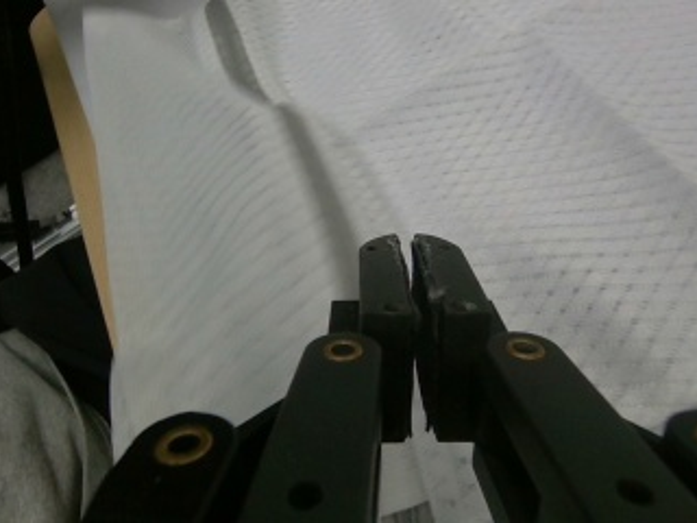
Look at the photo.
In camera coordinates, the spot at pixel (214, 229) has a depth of 21.0 cm.
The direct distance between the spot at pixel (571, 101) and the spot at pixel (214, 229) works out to 16.1 cm.
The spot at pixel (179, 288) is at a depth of 20.6 cm.
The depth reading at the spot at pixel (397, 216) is 19.7 cm.
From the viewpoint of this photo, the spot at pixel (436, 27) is 23.1 cm away.
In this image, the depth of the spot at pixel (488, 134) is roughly 19.9 cm.
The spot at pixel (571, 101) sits 19.1 cm from the camera.
